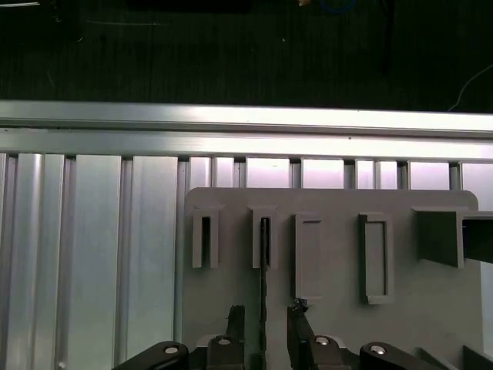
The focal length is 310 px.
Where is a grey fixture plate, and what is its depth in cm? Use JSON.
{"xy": [430, 307], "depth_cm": 21.1}
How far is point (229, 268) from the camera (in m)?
0.207
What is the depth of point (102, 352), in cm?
20.7
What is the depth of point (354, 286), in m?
0.210
